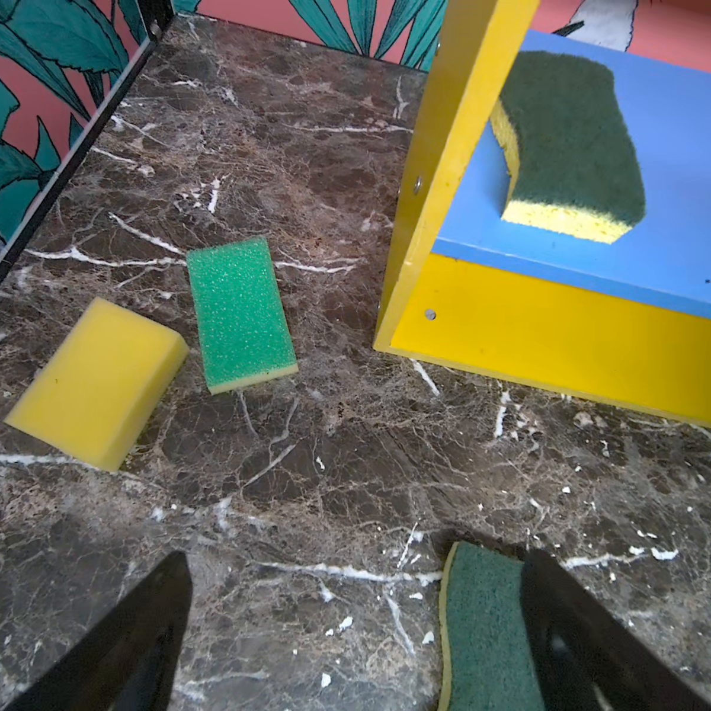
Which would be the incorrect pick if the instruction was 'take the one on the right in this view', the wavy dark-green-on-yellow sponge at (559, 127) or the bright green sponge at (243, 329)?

the bright green sponge

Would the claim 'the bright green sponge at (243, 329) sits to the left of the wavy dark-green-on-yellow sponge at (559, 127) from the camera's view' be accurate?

yes

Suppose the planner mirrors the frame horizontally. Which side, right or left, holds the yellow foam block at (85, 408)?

right

